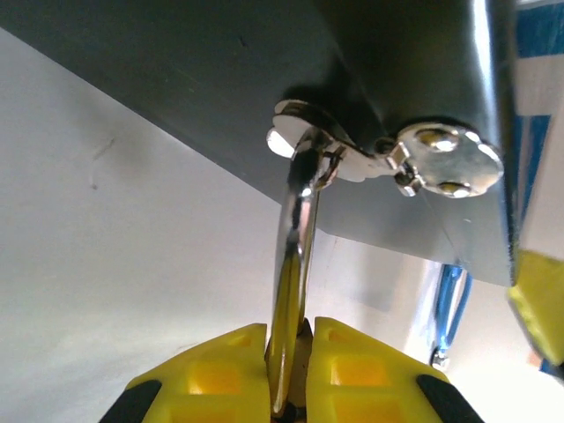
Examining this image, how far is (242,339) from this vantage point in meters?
0.08

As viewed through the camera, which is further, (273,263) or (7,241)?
(273,263)

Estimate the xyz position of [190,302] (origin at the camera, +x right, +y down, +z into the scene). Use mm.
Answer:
(-32, 32, 119)

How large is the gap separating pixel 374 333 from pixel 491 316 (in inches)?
17.02

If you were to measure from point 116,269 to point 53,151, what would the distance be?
35 millimetres

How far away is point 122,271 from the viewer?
0.319 ft

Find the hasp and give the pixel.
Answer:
(352, 164)

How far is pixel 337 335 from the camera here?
0.08 m

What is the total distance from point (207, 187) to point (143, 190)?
2.3 cm

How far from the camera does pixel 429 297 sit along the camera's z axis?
1.305 feet

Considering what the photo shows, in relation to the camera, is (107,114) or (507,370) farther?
(507,370)

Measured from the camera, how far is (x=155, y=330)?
0.361 feet

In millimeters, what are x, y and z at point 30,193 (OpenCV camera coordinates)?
(-56, -4, 76)

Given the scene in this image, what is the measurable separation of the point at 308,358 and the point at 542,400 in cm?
66.3

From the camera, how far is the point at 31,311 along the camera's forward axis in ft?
0.27

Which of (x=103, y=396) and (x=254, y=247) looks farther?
(x=254, y=247)

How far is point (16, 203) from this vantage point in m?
0.07

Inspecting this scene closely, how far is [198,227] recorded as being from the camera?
4.55 inches

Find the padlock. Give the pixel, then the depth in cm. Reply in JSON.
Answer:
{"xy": [295, 256], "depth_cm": 5.6}
